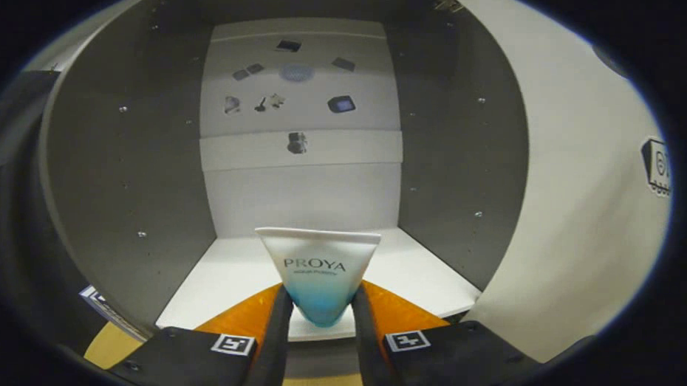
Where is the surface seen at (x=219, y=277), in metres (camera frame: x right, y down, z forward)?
(-0.175, 0.139, 0.294)

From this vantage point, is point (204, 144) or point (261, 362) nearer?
point (261, 362)

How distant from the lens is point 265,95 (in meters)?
0.40

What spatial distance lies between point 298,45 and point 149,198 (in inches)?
16.09

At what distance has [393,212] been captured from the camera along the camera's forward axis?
0.49 metres

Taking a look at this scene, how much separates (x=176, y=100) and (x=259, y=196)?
248 millimetres

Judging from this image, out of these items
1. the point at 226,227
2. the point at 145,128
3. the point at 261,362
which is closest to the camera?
the point at 261,362

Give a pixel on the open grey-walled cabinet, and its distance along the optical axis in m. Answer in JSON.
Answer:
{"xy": [129, 148], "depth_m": 0.177}

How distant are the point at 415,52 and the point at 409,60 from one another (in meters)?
0.03

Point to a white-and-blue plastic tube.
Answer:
[318,272]

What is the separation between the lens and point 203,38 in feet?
1.07

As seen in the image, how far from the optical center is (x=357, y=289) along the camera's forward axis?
0.434 feet

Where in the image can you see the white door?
(572, 171)

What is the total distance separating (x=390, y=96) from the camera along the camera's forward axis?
44.2cm

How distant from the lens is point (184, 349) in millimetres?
53

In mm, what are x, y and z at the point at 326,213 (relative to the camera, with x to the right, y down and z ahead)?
(-32, 46, 466)

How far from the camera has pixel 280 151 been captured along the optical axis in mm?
420

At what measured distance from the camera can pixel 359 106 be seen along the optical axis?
43.7cm

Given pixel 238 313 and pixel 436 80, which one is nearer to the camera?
pixel 238 313

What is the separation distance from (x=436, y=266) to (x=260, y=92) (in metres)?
0.45
